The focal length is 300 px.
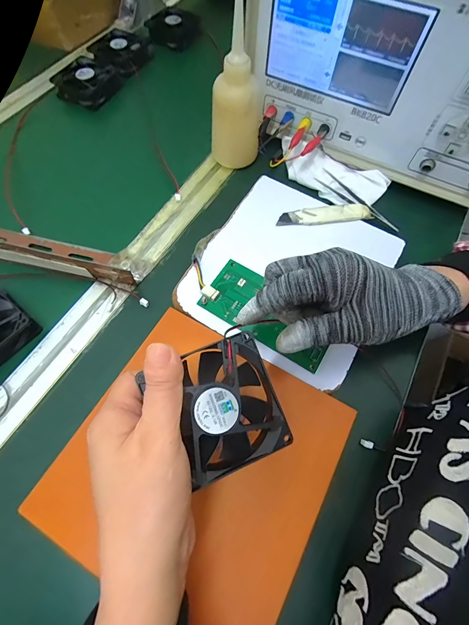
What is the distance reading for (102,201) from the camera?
1.706 feet

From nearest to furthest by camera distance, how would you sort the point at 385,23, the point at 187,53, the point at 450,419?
the point at 450,419
the point at 385,23
the point at 187,53

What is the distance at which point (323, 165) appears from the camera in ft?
1.281

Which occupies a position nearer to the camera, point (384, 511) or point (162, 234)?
point (384, 511)

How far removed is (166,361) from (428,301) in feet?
0.613

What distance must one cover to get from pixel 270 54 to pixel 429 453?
0.434m

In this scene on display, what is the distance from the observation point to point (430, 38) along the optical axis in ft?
0.922

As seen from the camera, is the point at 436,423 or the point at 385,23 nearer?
the point at 436,423

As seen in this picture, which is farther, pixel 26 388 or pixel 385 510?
pixel 26 388

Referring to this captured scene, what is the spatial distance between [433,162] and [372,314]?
0.271 m

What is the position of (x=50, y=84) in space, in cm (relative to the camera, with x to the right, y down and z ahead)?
(-28.5, -35.3, 46.1)

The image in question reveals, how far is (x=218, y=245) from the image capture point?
44.0cm

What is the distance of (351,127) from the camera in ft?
1.209

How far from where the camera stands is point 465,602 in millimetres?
148

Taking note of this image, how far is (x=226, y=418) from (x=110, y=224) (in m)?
0.472

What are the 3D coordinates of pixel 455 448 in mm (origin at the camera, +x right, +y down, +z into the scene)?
(148, 91, 199)

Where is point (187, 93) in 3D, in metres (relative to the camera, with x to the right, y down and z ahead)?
(-0.082, -0.384, 0.522)

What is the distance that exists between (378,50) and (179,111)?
1.096ft

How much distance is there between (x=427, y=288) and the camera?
218 millimetres

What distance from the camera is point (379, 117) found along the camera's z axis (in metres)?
0.345

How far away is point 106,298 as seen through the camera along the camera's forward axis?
1.074ft

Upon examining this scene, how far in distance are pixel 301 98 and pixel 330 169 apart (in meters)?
0.092

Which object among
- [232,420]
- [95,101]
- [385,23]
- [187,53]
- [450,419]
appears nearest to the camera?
[232,420]
